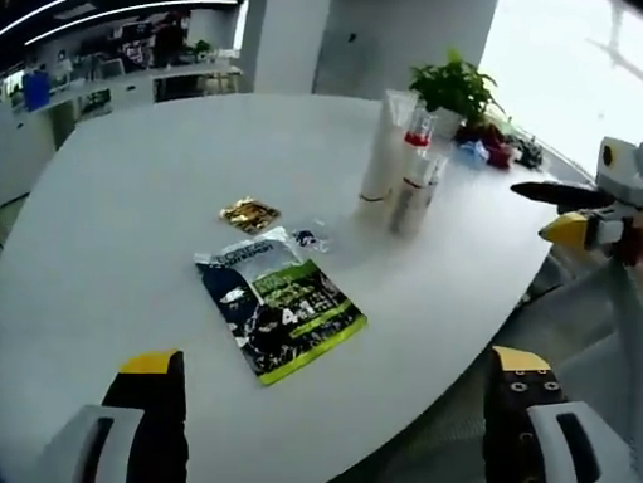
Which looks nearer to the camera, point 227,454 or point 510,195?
point 227,454

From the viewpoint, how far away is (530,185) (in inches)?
9.85

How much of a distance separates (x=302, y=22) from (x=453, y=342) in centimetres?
302.4

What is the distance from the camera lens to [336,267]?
0.304 m

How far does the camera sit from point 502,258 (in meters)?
0.377

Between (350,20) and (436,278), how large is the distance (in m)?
3.522

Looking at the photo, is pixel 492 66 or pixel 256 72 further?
pixel 256 72

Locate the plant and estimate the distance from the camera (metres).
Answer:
[452, 88], 0.793 metres

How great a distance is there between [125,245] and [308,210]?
0.259 meters

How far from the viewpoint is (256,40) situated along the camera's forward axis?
82.00 inches

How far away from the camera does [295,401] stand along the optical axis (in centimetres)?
18.1

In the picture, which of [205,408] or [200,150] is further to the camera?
[200,150]

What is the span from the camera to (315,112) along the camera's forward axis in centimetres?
86.2

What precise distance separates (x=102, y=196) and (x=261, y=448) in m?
0.429

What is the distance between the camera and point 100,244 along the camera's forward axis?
0.837ft

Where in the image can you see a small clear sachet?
(307, 237)

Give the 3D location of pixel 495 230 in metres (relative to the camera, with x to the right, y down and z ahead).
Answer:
(0.342, -0.021, 0.445)

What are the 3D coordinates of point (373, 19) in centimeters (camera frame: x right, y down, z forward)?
(58.0, -256.9, 223.9)

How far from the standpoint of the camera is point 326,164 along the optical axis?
516 mm

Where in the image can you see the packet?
(282,308)
